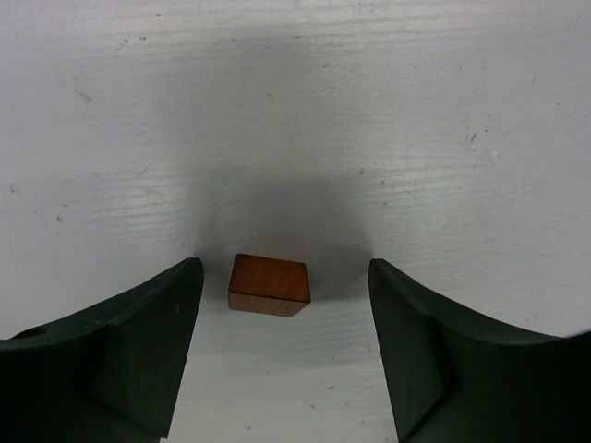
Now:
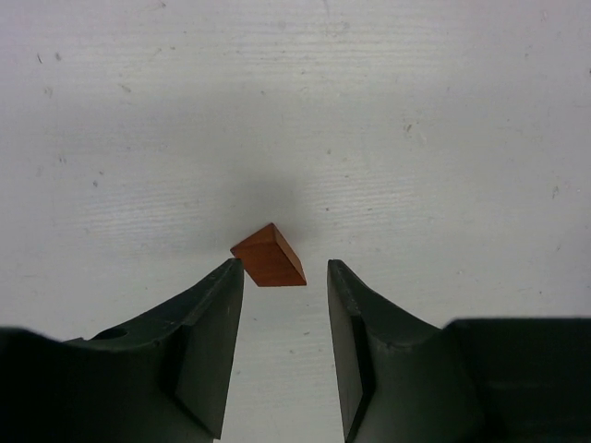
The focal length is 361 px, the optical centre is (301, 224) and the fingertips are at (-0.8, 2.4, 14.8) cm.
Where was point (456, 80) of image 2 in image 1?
[546, 69]
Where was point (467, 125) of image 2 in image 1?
[557, 132]
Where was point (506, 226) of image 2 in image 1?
out of view
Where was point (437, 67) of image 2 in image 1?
[519, 51]
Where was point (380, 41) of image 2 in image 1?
[438, 16]
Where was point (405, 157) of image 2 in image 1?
[466, 176]
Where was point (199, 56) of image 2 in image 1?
[180, 48]
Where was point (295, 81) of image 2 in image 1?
[314, 79]
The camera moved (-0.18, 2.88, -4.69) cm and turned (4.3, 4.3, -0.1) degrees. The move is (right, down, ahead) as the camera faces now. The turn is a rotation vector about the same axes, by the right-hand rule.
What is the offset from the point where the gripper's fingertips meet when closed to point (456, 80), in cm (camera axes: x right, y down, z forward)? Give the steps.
In image 1: (546, 69)
Lens distortion: small
With the camera's turn undone = (546, 69) rotated by (-4.3, -4.3, 0.1) degrees = (502, 107)
Shift in x = 502 - 456 = 46 px
Pixels from centre = 502 - 301 = 201 px
Depth = (focal length * move right - pixels from centre * move ahead) / shift = (361 * (-0.18) - 201 * (-4.69)) / 46 = (-64.98 - (-942.69)) / 46 = 877.71 / 46 = 19.1 cm
Right of the camera = (x - centre x) * depth / focal length = (456 - 301) * 19.1 / 361 = 8.2 cm
Down from the camera = (y - centre y) * depth / focal length = (80 - 224) * 19.1 / 361 = -7.6 cm
From the fingertips = (right, down, depth) - fingertips = (8.2, -7.6, 19.1) - (-0.8, 2.4, 14.8) = (9.0, -10.0, 4.3) cm
Would the fingertips close on that exact spot? no
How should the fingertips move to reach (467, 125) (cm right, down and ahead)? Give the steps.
In image 1: (557, 132)
Lens distortion: small
With the camera's turn undone = (557, 132) rotated by (-4.3, -4.3, 0.1) degrees = (515, 164)
Shift in x = 515 - 467 = 48 px
Pixels from centre = 515 - 301 = 214 px
Depth = (focal length * move right - pixels from centre * move ahead) / shift = (361 * (-0.18) - 214 * (-4.69)) / 48 = (-64.98 - (-1003.66)) / 48 = 938.68 / 48 = 19.6 cm
Right of the camera = (x - centre x) * depth / focal length = (467 - 301) * 19.6 / 361 = 9.0 cm
Down from the camera = (y - centre y) * depth / focal length = (125 - 224) * 19.6 / 361 = -5.4 cm
From the fingertips = (right, down, depth) - fingertips = (9.0, -5.4, 19.6) - (-0.8, 2.4, 14.8) = (9.8, -7.8, 4.8) cm
Would the fingertips close on that exact spot? no
